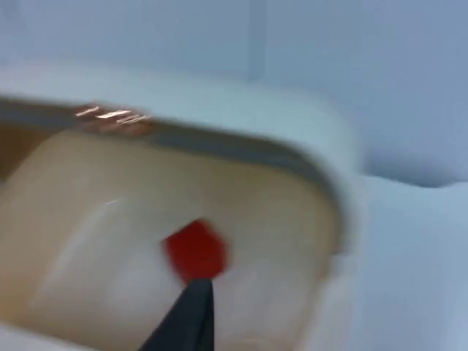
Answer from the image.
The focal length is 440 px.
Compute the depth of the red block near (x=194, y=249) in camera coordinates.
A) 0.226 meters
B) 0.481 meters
B

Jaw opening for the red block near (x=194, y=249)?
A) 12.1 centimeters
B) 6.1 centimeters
B

